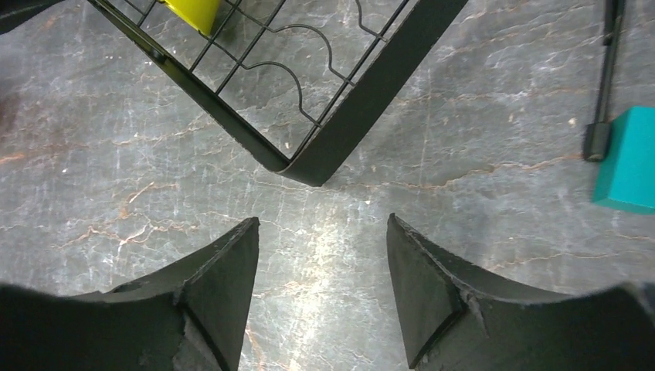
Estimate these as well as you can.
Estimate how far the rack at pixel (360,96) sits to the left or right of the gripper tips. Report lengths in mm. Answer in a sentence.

Seen from the wrist camera, the rack at pixel (360,96) is offset from the fingertips by 21 mm to the right.

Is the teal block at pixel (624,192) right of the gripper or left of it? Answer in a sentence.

To grasp the teal block at pixel (624,192), the jaws have to slide right.

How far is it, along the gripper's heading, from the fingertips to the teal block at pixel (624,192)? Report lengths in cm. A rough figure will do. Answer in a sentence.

The remaining forward travel before the fingers are even with the teal block at pixel (624,192) is 2 cm.

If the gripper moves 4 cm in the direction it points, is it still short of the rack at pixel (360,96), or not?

yes

